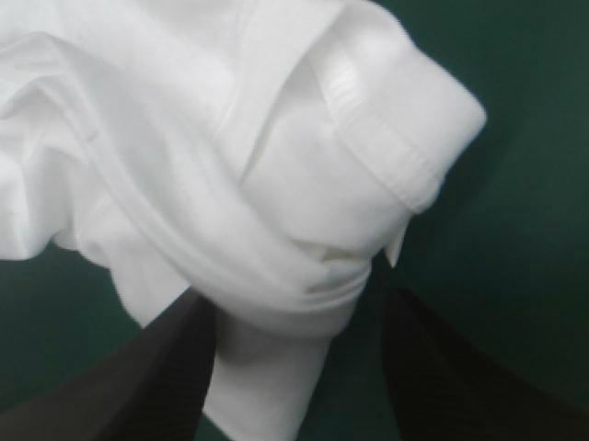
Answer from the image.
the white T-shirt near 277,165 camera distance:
116 millimeters
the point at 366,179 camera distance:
109 millimeters
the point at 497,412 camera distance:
67 millimeters
